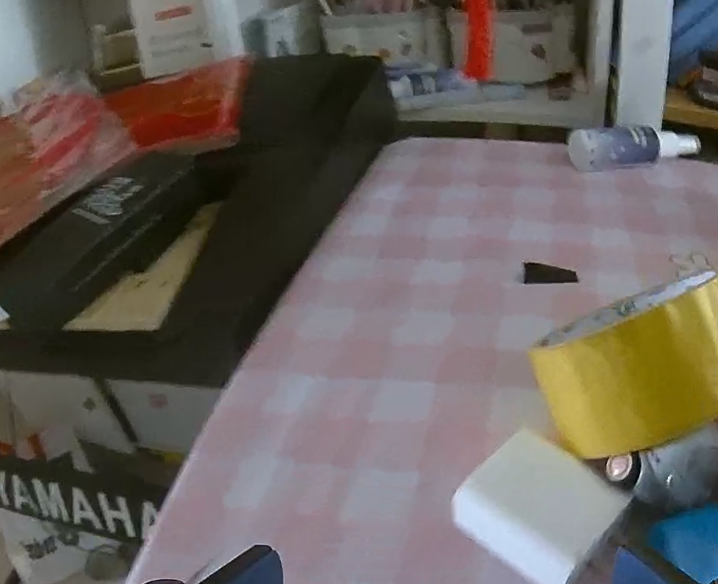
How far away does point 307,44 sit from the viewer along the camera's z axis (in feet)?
2.24

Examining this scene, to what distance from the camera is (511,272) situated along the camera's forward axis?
339 mm

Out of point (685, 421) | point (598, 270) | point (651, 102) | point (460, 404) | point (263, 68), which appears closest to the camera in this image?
point (685, 421)

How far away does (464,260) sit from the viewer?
0.35m

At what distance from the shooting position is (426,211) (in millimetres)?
411

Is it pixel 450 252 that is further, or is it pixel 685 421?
pixel 450 252

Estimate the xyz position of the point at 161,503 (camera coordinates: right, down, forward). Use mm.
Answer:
(-268, 263, 720)

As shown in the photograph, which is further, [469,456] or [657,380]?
[469,456]

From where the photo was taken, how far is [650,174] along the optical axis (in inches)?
17.00

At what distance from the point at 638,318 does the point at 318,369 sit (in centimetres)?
16.4

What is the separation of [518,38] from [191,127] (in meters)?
0.36

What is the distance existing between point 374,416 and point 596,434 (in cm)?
10.6

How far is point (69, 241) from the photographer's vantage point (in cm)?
35.1

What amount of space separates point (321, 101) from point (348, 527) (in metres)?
0.36

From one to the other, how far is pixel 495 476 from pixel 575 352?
52 mm

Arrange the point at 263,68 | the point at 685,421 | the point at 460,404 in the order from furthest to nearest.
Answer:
the point at 263,68
the point at 460,404
the point at 685,421

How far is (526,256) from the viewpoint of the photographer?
1.151 ft

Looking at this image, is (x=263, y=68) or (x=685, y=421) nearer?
(x=685, y=421)

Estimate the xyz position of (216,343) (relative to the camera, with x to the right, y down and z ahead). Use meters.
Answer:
(-0.077, 0.026, 0.317)

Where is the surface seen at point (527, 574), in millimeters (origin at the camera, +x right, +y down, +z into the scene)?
(58, 99, 187)

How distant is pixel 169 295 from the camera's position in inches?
13.74

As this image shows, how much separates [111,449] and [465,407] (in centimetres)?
103.2

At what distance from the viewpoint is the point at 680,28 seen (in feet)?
1.55
